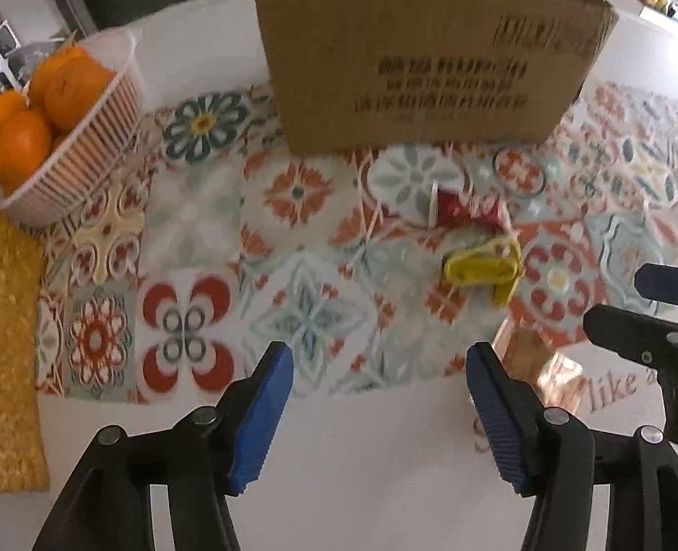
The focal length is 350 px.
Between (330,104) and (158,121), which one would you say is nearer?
(330,104)

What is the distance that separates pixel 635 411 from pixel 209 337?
0.33 m

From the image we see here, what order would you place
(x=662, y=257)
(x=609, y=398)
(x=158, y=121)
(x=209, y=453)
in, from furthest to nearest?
(x=158, y=121)
(x=662, y=257)
(x=609, y=398)
(x=209, y=453)

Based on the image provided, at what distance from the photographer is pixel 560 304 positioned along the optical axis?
0.722ft

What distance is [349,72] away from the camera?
0.629 feet

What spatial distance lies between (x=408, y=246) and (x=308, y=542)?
221 millimetres

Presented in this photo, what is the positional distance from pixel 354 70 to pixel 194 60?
0.28 meters

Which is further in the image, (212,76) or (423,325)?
(212,76)

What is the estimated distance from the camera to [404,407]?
8.23 inches

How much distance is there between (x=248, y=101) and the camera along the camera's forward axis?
0.31 metres

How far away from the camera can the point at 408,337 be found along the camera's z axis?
223 millimetres

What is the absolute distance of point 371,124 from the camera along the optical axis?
0.24 meters

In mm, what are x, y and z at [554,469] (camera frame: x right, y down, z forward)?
(42, 40, 53)

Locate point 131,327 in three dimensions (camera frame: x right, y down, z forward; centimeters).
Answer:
(-16.6, 4.2, 24.0)

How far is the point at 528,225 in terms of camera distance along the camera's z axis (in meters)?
0.24

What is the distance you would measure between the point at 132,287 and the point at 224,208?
0.333 feet

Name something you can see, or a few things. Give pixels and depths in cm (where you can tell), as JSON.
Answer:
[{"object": "open cardboard box", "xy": [429, 45], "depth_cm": 17.1}, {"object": "white ribbed basket", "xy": [95, 142], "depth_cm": 25.1}, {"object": "white round table", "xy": [384, 499], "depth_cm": 19.0}, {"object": "golden woven mat", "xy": [4, 357]}, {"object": "red packet", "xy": [463, 210], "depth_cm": 23.1}, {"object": "patterned tile-print runner", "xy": [203, 238], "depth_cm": 25.9}]

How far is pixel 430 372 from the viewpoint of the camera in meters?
0.21
